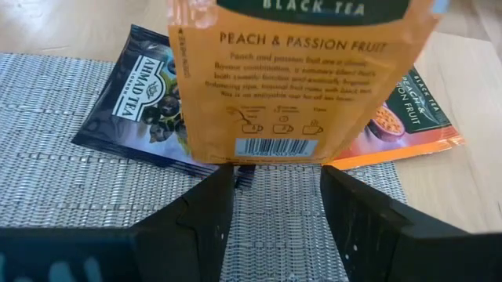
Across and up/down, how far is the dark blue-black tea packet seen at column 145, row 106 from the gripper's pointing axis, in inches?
left 2.3; up 1.2
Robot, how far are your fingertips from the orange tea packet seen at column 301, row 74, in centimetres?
5.6
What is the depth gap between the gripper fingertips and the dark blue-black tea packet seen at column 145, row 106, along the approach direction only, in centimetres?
1.7
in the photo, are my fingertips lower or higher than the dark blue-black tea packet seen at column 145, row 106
lower
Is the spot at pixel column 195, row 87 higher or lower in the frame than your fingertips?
higher
